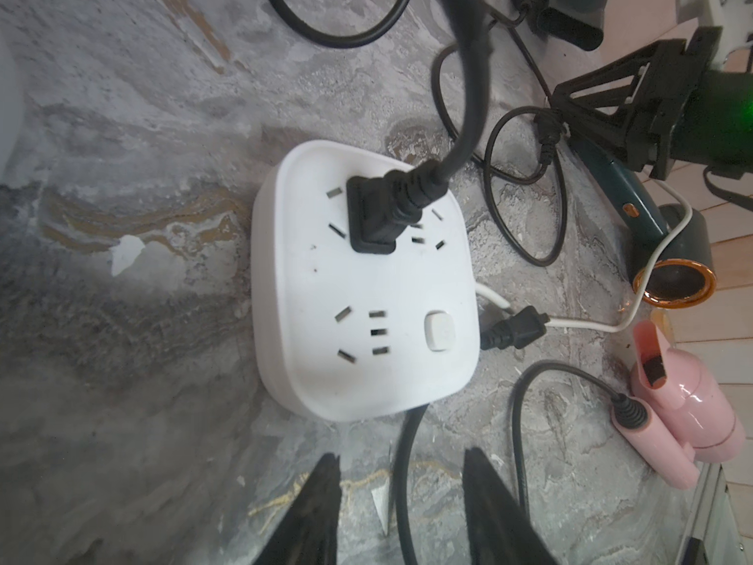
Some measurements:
Suppose the loose black plug at pixel (x=516, y=328) and a cup placed at the exact middle of the image trade positions. Which way does the cup travel, left or right?
[A] right
[B] left
A
Suppose the loose black plug at pixel (x=516, y=328) gets bumped leftward in the photo. Does that move it toward the centre?
[A] yes
[B] no
A
Suppose a sound pulse were emitted from the camera. Which would it hit sooner, the white square plastic power strip at pixel (x=367, y=291) or the loose black plug at pixel (x=516, y=328)?
[A] the loose black plug
[B] the white square plastic power strip
B
